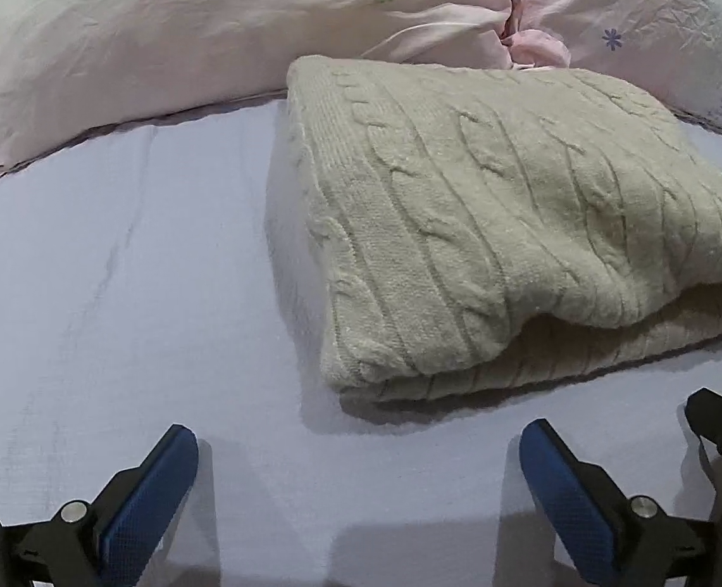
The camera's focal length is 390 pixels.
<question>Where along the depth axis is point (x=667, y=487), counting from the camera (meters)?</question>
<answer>0.093m</answer>
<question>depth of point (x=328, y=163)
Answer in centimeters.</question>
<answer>10.3cm</answer>
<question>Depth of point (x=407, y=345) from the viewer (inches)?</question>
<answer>3.6in</answer>
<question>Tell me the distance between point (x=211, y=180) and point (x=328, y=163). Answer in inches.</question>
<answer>4.5in</answer>
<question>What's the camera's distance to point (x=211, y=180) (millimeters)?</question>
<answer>191mm</answer>
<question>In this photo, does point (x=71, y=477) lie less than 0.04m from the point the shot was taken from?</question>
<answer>No</answer>
